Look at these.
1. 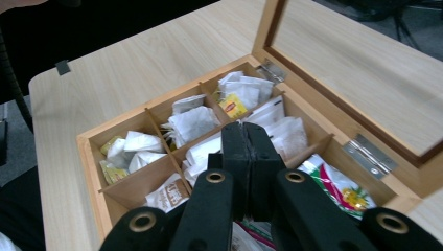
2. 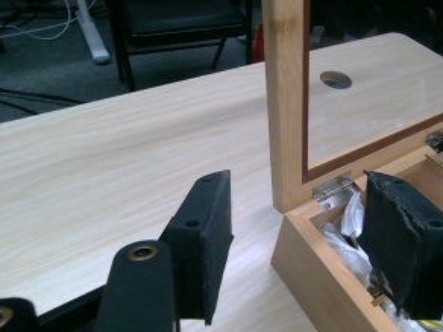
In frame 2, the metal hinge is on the right.
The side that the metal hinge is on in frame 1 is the right.
